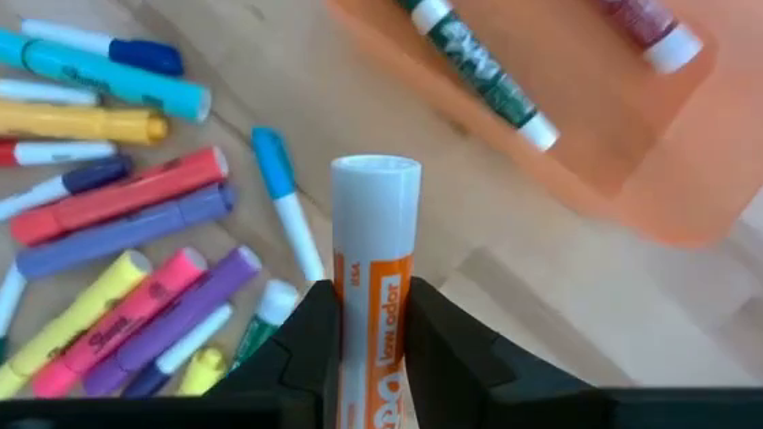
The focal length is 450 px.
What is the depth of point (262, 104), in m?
0.235
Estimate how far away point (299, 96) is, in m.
0.233
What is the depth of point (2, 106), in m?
0.227
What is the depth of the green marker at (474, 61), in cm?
19.9
